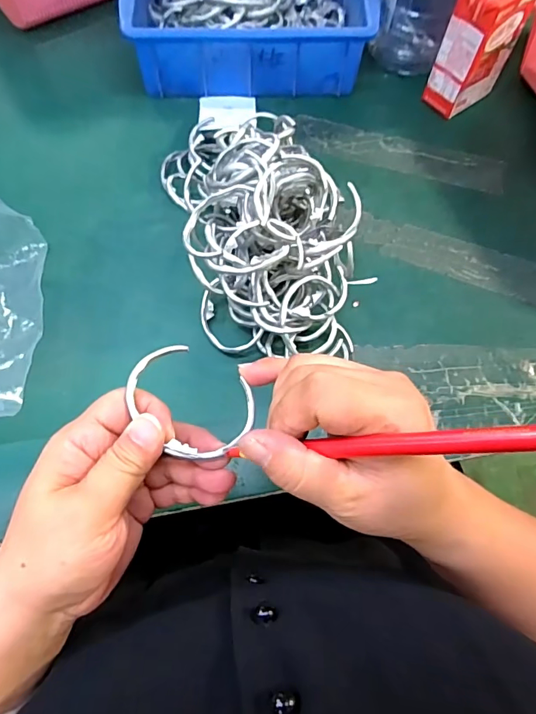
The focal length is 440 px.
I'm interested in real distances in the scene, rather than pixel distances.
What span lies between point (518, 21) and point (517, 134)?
0.321ft

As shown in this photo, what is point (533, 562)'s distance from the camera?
0.229 m

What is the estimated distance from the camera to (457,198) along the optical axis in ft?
1.417

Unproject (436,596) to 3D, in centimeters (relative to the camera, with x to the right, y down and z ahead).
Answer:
(8.3, 11.9, 22.1)

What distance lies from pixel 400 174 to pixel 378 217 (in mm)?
56

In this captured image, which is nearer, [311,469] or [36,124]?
[311,469]

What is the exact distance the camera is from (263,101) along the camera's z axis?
48.0cm

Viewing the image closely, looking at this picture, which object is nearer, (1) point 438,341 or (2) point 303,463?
(2) point 303,463

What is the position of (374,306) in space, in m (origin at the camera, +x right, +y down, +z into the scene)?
(0.092, -0.044, 0.388)

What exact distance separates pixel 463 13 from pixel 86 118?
14.65 inches

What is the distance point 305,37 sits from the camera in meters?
0.424

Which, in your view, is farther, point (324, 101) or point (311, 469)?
point (324, 101)

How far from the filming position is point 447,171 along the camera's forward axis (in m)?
0.444

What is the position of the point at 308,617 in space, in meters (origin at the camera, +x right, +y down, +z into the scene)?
(0.018, 0.118, 0.201)

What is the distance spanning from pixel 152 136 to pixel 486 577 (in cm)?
46.1

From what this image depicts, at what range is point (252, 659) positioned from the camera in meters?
0.178

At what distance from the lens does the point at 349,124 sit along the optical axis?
1.519ft

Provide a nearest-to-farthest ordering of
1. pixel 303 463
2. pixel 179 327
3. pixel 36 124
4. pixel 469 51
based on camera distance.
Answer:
1. pixel 303 463
2. pixel 179 327
3. pixel 469 51
4. pixel 36 124

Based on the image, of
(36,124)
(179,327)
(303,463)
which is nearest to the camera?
(303,463)

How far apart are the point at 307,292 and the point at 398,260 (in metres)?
0.102

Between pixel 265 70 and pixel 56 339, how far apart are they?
0.337m

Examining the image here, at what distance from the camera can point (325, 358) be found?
0.219 m

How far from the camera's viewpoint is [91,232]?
0.406 metres
